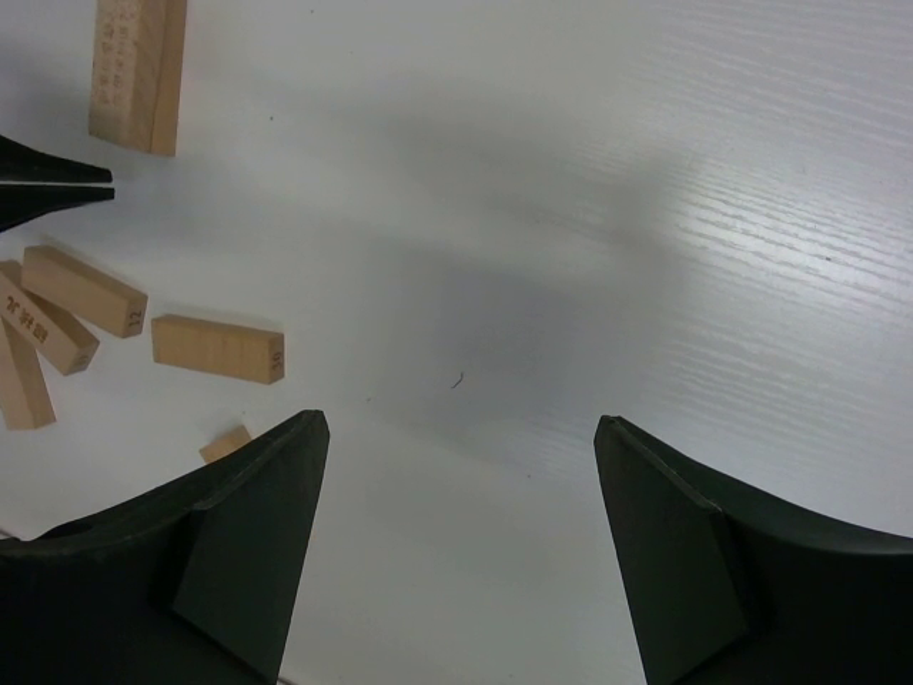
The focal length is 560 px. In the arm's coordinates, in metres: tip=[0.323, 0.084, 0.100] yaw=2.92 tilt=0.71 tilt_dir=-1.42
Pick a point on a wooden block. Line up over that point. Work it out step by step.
Wooden block: at (230, 350)
Going straight down, the gripper lands at: (534, 348)
Offset right in the image ≈ -0.156 m
Offset up in the image ≈ -0.007 m
Image right, in the arm's axes = (cos(yaw), sin(yaw)) = (cos(2.92), sin(2.92)) = (-0.976, 0.220)
Image up, in the arm's axes = (-sin(yaw), cos(yaw)) = (-0.220, -0.976)
Move = offset right · image right + offset up · image up = -0.156 · (-0.976, 0.220) + (-0.007) · (-0.220, -0.976) = (0.154, -0.027) m
New position = tip + move = (0.323, 0.084) + (0.154, -0.027) = (0.477, 0.057) m
Length of the move = √(0.154² + (-0.027)²) = 0.156 m
Lined up before moving (within 0.02 m)? 0.156 ≥ 0.02, so no
